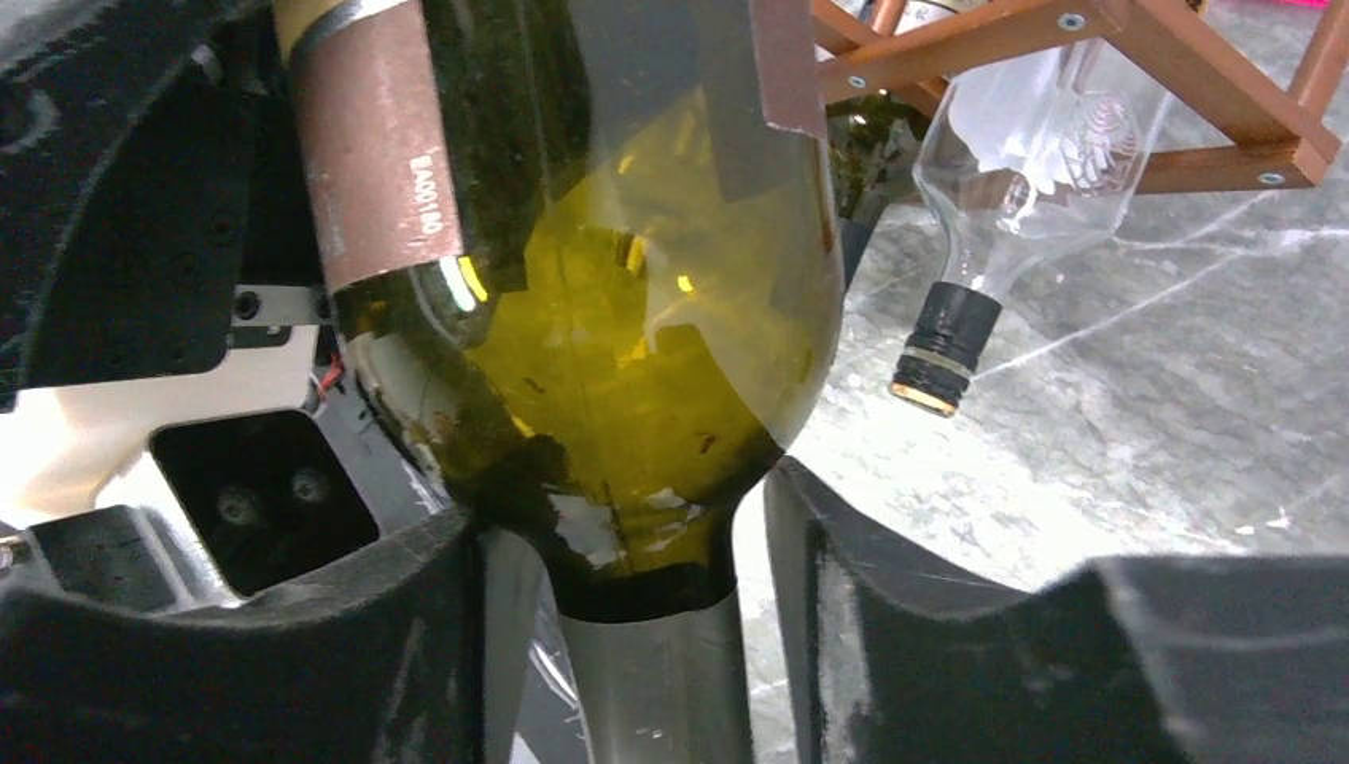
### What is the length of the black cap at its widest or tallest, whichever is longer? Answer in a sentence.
I'd say 4.9 centimeters.

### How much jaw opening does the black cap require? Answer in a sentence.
My estimate is 2.7 centimeters.

